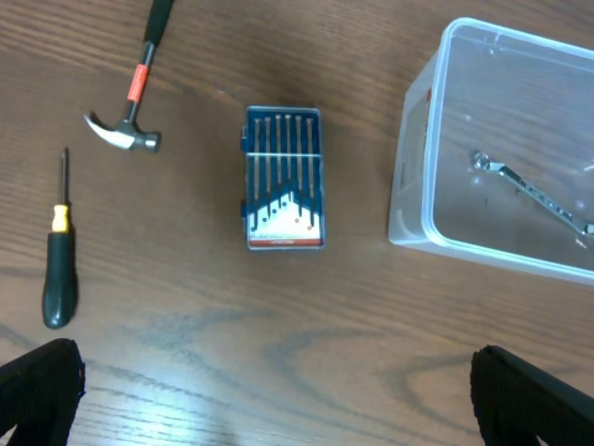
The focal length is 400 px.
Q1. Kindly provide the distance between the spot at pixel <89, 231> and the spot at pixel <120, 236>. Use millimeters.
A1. 26

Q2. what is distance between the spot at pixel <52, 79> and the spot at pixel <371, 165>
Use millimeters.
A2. 304

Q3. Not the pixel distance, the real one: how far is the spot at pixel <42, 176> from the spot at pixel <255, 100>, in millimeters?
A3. 200

